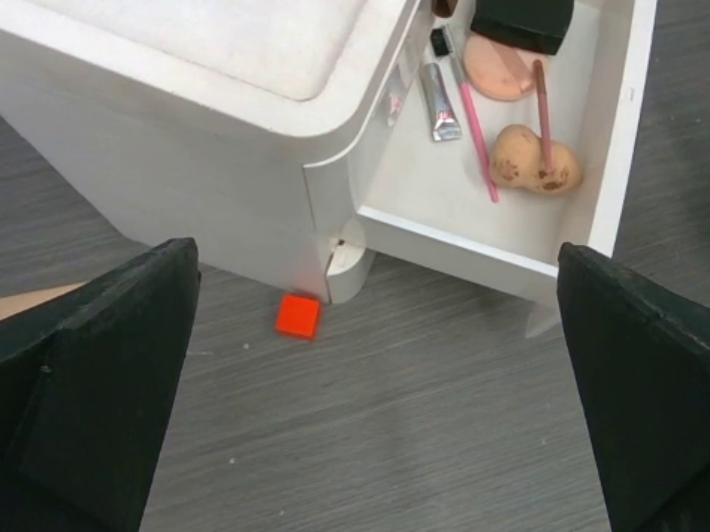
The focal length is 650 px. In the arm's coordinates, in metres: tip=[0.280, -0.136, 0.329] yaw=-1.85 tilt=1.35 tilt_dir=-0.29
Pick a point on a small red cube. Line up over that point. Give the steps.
Small red cube: at (301, 308)
Where the gripper would land: (362, 420)
Offset right in the image ~ -0.043 m
Offset up in the image ~ 0.068 m
Image right, in the arm's axes = (cos(yaw), sin(yaw)) = (cos(-1.85), sin(-1.85)) = (-0.276, -0.961)
Image up, in the arm's axes = (-sin(yaw), cos(yaw)) = (0.961, -0.276)
Move = offset right * image right + offset up * image up = -0.043 * (-0.276, -0.961) + 0.068 * (0.961, -0.276) = (0.077, 0.023) m
New position = tip + move = (0.280, -0.136) + (0.077, 0.023) = (0.357, -0.113) m
Length of the move = sqrt(0.077**2 + 0.023**2) = 0.080 m
Already lined up (within 0.02 m)? 0.080 >= 0.02, so no
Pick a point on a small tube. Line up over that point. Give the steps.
Small tube: at (446, 129)
Where the gripper would land: (362, 420)
Offset right in the image ~ 0.049 m
Offset up in the image ~ 0.168 m
Image right, in the arm's axes = (cos(yaw), sin(yaw)) = (cos(-1.85), sin(-1.85)) = (-0.276, -0.961)
Image up, in the arm's axes = (-sin(yaw), cos(yaw)) = (0.961, -0.276)
Move = offset right * image right + offset up * image up = 0.049 * (-0.276, -0.961) + 0.168 * (0.961, -0.276) = (0.148, -0.093) m
New position = tip + move = (0.280, -0.136) + (0.148, -0.093) = (0.428, -0.229) m
Length of the move = sqrt(0.148**2 + (-0.093)**2) = 0.175 m
Already lined up (within 0.02 m)? 0.175 >= 0.02, so no
